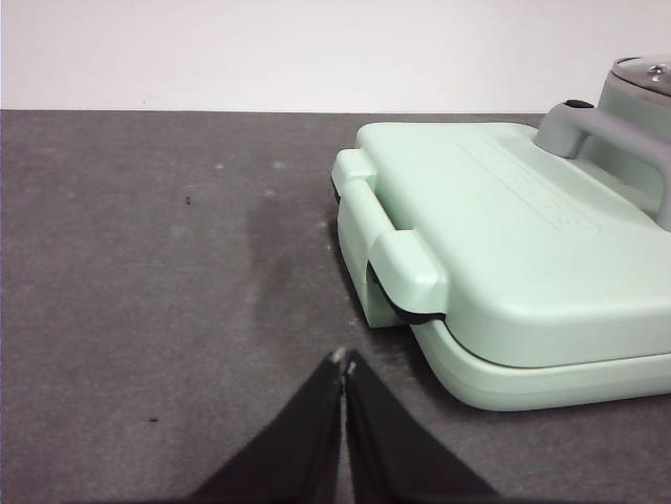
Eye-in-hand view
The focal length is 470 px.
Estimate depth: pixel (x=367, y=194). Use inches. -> 12.5 in
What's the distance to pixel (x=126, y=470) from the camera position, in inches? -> 8.7 in
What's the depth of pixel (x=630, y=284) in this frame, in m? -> 0.223 m
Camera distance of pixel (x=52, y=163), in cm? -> 49.0 cm
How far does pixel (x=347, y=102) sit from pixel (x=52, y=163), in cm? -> 39.3 cm
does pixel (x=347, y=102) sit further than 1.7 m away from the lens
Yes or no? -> No
